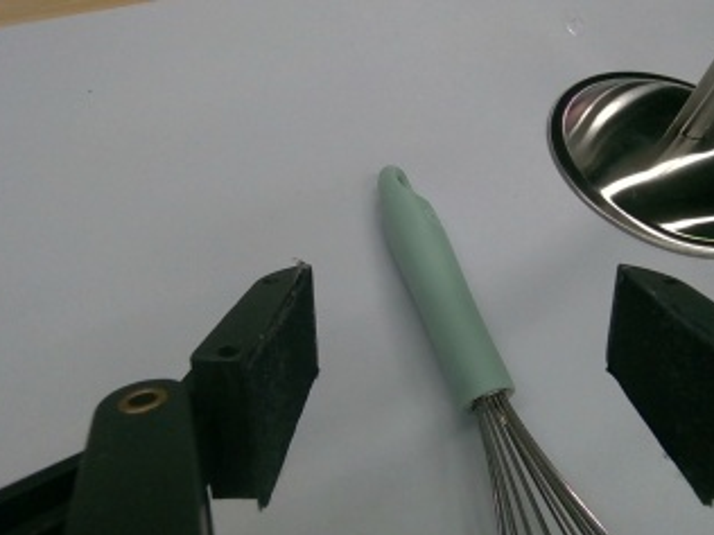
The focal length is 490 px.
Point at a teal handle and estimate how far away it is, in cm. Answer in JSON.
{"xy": [473, 364], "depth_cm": 17.7}
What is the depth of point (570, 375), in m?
0.206
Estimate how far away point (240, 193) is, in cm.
24.2
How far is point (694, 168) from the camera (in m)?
0.271
